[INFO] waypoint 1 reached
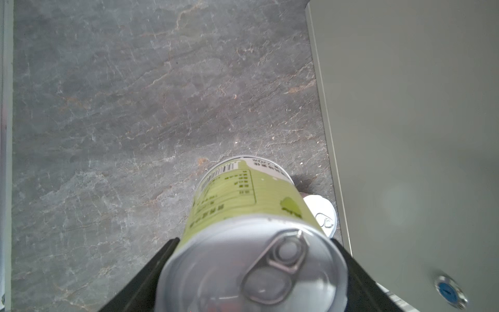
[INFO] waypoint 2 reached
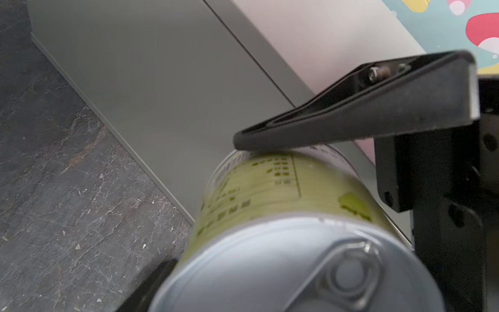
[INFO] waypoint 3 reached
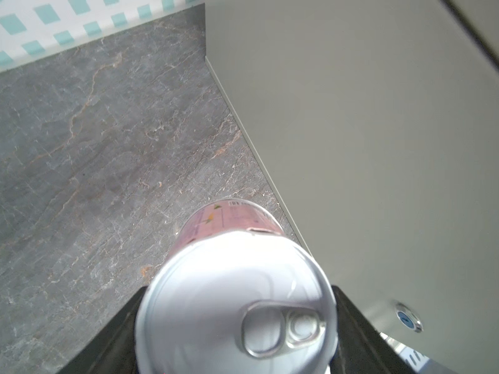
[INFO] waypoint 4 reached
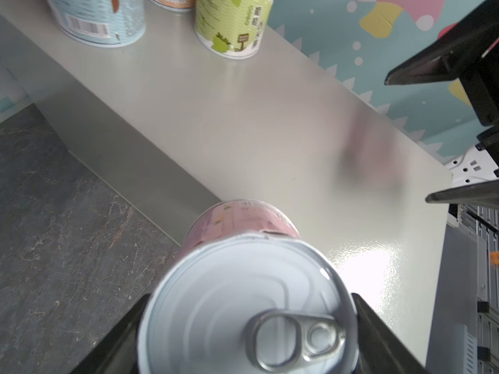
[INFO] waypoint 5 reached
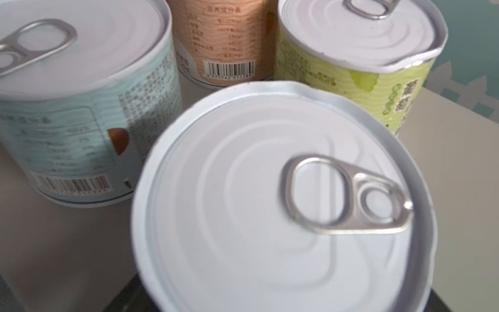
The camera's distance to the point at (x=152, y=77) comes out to 4.6 inches.
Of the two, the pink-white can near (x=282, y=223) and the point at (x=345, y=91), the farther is the point at (x=345, y=91).
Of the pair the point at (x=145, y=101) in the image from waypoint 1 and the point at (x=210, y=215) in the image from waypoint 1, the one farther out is the point at (x=145, y=101) in the image from waypoint 1.
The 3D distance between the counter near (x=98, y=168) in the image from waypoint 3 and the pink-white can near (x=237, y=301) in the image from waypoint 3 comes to 15.8 inches.
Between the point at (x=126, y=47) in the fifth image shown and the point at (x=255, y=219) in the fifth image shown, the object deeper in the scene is the point at (x=126, y=47) in the fifth image shown.
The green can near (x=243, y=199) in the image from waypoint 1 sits 2.7 inches from the camera.
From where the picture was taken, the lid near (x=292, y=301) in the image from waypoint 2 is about 2.6 inches away.
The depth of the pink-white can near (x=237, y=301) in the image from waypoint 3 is 3.0 inches.
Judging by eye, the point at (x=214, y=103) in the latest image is 3.8 inches from the camera.
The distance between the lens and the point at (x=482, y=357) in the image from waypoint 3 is 6.9 inches.
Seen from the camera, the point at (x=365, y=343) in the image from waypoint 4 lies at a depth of 2.9 inches.
